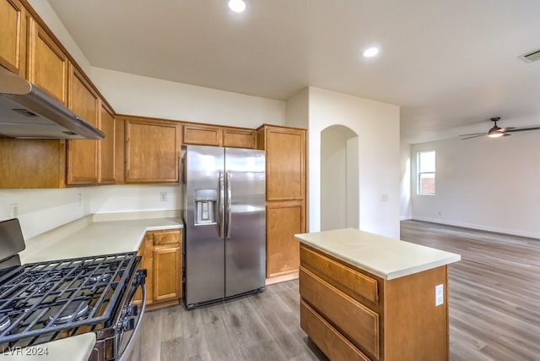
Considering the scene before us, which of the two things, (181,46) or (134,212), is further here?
(134,212)

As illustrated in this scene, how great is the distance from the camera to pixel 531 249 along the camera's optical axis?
4.57 m

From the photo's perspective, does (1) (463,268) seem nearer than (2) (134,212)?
No

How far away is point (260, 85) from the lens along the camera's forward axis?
10.9ft

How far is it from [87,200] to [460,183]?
347 inches

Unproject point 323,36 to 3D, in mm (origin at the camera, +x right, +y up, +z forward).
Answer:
(521, 1396, 2195)

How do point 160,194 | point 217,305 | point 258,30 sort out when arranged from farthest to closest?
point 160,194, point 217,305, point 258,30

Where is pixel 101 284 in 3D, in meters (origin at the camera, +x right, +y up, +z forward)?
(-0.82, -0.51, 1.10)

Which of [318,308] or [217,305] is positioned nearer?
[318,308]

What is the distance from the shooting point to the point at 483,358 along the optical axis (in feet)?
5.92

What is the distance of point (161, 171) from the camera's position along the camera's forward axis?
2.83 metres

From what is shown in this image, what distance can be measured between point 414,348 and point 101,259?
2.03m

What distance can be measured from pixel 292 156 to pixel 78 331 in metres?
2.72

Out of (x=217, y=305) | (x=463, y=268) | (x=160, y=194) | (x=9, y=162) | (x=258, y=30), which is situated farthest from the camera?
(x=463, y=268)

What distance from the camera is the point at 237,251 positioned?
107 inches

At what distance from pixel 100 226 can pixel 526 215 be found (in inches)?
341

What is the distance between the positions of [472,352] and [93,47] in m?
4.57

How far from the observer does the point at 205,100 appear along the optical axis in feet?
11.2

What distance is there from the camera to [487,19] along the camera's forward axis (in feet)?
6.37

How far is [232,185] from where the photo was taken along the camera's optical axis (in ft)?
8.82

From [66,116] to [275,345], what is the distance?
2.20m

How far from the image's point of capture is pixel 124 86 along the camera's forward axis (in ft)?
9.65

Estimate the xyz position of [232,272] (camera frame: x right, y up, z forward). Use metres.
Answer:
(-0.45, -1.10, 2.69)
